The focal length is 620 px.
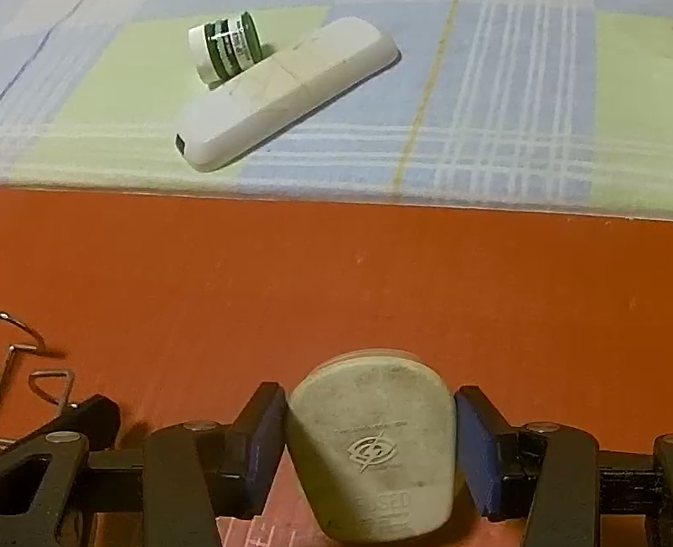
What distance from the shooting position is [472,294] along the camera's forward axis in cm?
21.7

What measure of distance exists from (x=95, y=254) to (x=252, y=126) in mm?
92

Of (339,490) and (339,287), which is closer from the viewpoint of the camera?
(339,490)

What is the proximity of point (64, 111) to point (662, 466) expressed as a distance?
359mm

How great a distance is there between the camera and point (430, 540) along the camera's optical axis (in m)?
0.170

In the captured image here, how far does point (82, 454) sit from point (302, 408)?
59 millimetres

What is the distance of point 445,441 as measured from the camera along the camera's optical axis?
136mm

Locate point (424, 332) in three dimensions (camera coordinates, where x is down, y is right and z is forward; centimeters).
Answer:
(2.0, 3.0, 21.2)

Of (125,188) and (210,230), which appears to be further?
(125,188)

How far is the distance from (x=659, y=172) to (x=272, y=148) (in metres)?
0.167

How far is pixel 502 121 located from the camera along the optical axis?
258mm

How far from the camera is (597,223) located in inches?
8.70

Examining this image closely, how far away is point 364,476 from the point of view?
0.446ft

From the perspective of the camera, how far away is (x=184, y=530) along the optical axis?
69 mm

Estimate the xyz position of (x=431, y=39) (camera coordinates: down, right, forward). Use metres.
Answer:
(-0.118, 0.047, 0.300)

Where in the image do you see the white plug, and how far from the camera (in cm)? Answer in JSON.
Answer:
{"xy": [368, 450], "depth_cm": 13.6}

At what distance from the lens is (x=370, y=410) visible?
135 mm

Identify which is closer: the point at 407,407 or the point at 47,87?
the point at 407,407
